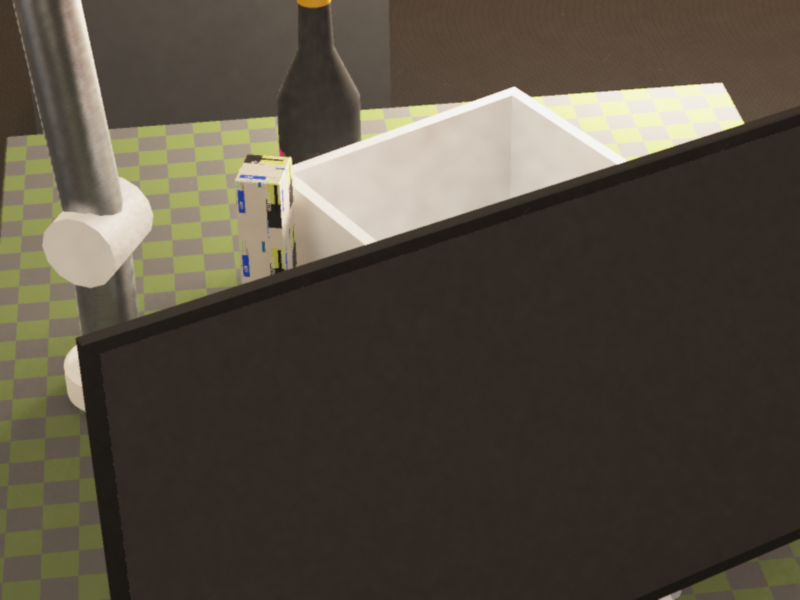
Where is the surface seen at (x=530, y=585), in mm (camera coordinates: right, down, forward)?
(84, 185, 1270)

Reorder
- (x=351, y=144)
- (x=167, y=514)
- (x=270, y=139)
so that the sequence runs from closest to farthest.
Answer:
(x=167, y=514) < (x=351, y=144) < (x=270, y=139)

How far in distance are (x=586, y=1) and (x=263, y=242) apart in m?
2.149

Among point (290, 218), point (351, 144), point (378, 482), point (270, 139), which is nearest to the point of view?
point (378, 482)

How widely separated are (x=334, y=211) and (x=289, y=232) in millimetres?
47

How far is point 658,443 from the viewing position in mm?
1263

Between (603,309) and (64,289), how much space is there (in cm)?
81.9

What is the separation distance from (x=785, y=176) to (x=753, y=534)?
29.4cm

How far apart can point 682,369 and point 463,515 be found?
6.63 inches

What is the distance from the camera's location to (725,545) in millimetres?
1356

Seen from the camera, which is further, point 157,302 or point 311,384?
point 157,302

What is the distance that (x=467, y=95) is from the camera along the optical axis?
11.146ft

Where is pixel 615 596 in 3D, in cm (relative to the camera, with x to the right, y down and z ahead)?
(14.5, 20.0, 132.2)

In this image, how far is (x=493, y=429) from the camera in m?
1.177

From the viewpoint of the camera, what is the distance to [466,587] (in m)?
1.239

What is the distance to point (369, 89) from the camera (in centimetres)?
284.0

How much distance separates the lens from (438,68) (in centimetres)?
347.9

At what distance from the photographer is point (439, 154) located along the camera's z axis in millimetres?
1794

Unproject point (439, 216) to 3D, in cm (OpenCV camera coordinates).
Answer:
(3.7, -7.8, 183.2)

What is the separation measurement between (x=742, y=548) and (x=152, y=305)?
2.252 feet

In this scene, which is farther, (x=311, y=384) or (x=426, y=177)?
(x=426, y=177)

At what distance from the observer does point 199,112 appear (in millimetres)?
2826

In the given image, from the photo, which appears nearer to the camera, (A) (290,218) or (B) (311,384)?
(B) (311,384)
